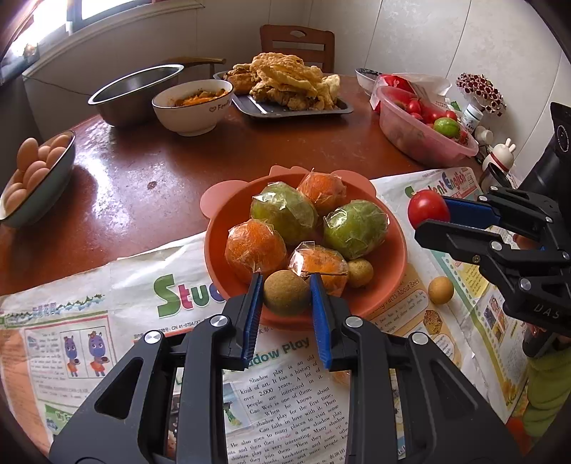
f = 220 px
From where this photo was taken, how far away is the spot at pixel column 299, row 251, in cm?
14.2
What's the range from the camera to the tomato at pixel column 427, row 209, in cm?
10.6
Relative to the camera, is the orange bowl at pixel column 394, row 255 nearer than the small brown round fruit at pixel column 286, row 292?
no
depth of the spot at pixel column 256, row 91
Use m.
0.326
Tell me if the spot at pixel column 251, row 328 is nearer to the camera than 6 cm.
no
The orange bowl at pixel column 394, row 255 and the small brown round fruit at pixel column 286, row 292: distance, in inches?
4.2
